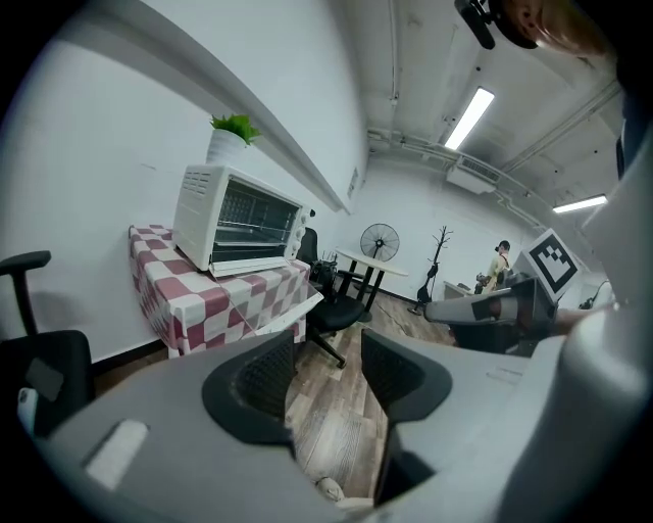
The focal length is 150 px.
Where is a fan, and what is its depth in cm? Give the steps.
Position in the image: (380, 240)
Opposite edges: (363, 235), (398, 247)
Size in pixels = √((398 − 363)² + (247 − 235)²) = 37 px
Real size ≈ 76.3 cm
Depth = focal length × real size ÷ size in pixels = 150 × 76.3 ÷ 37 = 309.3 cm
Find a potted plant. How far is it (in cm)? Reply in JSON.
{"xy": [235, 133], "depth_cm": 31.1}
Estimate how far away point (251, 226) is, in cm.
65.9
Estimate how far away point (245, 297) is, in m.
0.367
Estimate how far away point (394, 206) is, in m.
3.037
